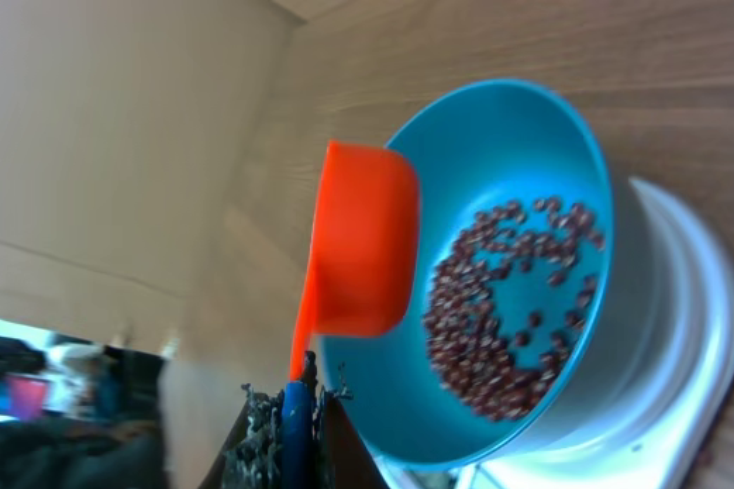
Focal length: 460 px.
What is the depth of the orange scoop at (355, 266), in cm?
12.8
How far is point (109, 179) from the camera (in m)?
0.90
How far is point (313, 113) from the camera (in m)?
0.67
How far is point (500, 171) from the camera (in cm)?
24.0
